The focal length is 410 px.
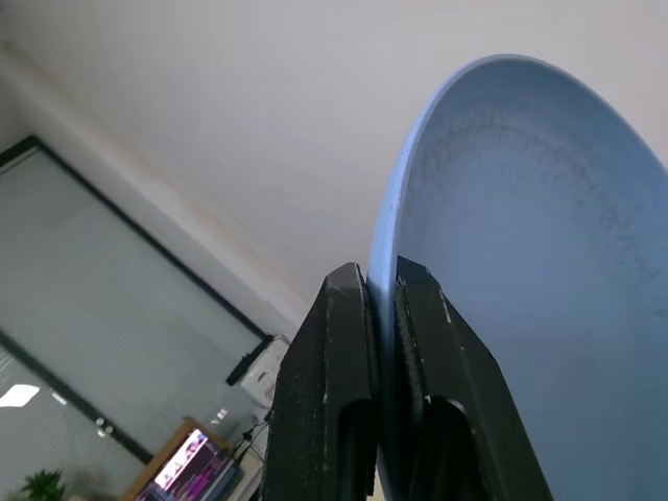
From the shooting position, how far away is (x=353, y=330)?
0.067m

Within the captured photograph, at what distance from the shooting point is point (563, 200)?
17.2 cm

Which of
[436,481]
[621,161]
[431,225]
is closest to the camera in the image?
[436,481]

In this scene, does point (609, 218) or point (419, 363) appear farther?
point (609, 218)

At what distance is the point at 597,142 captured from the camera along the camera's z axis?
0.175 metres

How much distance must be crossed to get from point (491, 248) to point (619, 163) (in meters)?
0.083

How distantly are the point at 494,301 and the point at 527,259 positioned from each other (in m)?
0.029

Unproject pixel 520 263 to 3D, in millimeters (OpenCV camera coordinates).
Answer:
(73, 5, 157)

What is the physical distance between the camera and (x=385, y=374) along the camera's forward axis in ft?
0.234

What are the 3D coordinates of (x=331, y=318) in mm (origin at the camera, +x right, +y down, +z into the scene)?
(1, 11, 69)

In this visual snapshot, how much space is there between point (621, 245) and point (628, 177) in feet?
0.099

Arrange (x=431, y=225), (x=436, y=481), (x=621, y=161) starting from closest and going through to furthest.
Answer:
1. (x=436, y=481)
2. (x=431, y=225)
3. (x=621, y=161)

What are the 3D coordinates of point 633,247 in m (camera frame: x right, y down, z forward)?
(0.137, -0.001, 0.183)

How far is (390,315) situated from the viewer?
0.075 meters

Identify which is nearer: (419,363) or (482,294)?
(419,363)

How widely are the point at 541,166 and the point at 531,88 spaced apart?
0.031 metres

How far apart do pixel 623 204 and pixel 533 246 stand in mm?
57

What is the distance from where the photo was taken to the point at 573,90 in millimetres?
159

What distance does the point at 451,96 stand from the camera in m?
0.123

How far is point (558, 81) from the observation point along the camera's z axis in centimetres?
15.4

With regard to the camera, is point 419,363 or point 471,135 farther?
point 471,135

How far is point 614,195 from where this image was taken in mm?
181
